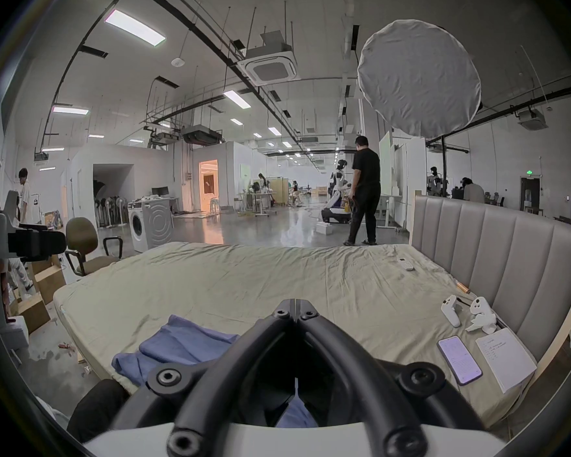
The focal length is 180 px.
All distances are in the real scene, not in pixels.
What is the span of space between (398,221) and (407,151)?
61.53 inches

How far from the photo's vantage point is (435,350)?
11.92 inches

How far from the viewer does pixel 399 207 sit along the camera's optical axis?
3.59 m

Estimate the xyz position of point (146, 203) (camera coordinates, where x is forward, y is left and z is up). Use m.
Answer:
(2.273, 2.103, 0.352)

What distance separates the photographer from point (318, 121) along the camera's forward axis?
7402mm

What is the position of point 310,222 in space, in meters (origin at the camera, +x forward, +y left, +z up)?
(4.588, -0.639, 0.138)

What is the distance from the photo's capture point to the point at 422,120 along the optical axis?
868mm

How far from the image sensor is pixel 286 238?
11.106 ft

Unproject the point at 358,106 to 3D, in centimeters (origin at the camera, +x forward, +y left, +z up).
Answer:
(573.6, -279.1, 473.0)

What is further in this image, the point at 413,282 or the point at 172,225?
the point at 172,225

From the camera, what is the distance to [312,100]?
6.54m

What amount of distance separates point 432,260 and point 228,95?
5.16m

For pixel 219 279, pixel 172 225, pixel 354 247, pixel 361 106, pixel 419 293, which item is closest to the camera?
pixel 419 293

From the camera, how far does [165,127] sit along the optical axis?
5.44 m

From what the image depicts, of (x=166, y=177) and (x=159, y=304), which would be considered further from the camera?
(x=166, y=177)

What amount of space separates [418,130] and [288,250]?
4.142ft

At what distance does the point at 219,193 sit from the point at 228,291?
734.8 centimetres

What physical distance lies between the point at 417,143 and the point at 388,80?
6.855ft

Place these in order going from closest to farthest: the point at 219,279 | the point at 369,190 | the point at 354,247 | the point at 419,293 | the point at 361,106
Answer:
the point at 419,293, the point at 219,279, the point at 354,247, the point at 369,190, the point at 361,106

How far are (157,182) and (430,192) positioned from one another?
9.82 metres

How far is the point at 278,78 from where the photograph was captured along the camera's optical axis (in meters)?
3.00

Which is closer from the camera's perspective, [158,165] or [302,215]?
[302,215]

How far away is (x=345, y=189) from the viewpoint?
13.820 feet
